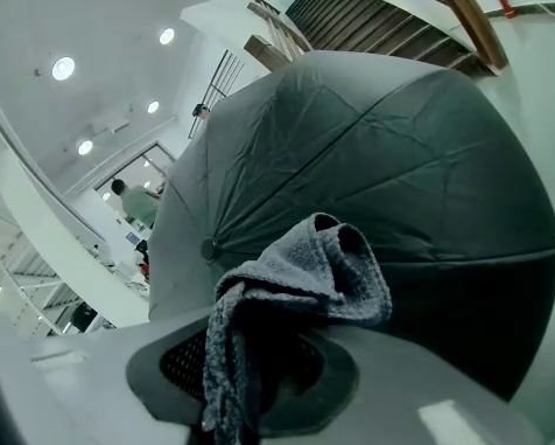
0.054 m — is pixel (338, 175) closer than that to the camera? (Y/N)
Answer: N
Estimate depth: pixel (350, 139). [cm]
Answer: 12.6
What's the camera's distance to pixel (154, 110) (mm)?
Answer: 5161
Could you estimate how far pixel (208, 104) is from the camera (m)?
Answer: 5.758
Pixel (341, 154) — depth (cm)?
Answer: 12.7
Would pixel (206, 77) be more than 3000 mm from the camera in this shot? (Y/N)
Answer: Y
